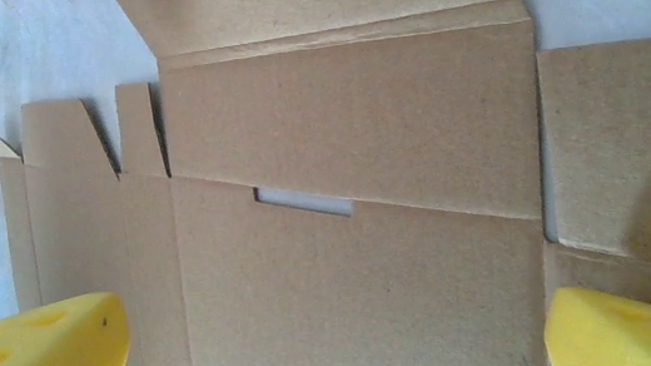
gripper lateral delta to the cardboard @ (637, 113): Right by 5.3 cm
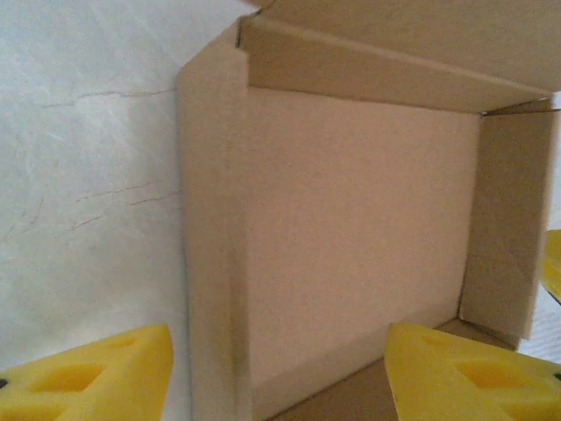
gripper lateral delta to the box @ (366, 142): Right by 4.1 cm
